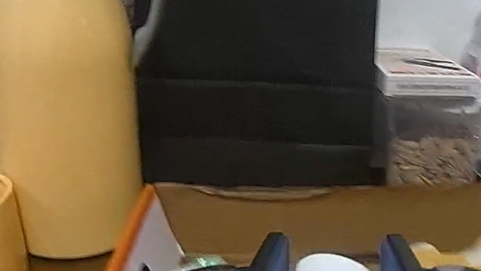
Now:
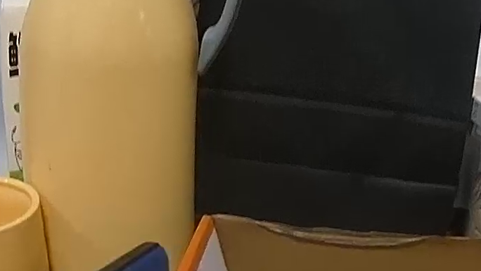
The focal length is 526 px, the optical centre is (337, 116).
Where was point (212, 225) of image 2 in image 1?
[153, 192]
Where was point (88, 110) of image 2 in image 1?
[46, 106]
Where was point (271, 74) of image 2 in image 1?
[200, 62]
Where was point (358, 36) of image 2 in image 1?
[272, 22]
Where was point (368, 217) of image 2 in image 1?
[296, 179]
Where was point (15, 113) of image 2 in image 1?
out of view
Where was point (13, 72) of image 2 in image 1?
out of view
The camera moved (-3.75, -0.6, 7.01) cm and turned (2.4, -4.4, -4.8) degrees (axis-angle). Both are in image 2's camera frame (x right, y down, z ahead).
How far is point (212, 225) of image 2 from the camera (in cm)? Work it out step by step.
Same point in image 1: (153, 192)
Lens distortion: too large to triangulate
Depth by eye ≈ 33.8 cm
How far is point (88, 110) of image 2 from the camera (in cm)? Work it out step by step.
Same point in image 1: (46, 106)
Lens distortion: too large to triangulate
Depth by eye ≈ 32.1 cm
